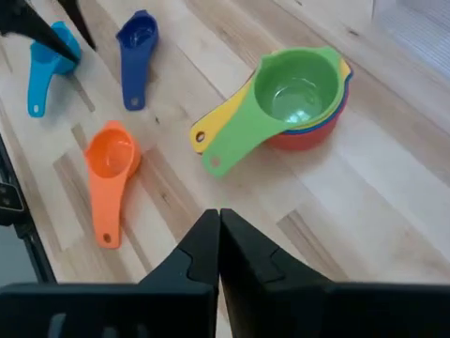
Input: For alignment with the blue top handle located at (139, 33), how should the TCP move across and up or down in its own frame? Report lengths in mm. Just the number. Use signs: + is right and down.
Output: [-80, -85]
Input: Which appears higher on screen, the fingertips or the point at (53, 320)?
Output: the fingertips
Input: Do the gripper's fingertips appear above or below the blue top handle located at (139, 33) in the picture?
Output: below
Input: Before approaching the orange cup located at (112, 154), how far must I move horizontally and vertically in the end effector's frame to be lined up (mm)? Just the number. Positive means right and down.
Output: [-103, 52]
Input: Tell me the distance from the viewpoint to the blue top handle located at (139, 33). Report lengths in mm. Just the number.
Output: 402
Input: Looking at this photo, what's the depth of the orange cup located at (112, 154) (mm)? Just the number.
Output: 357
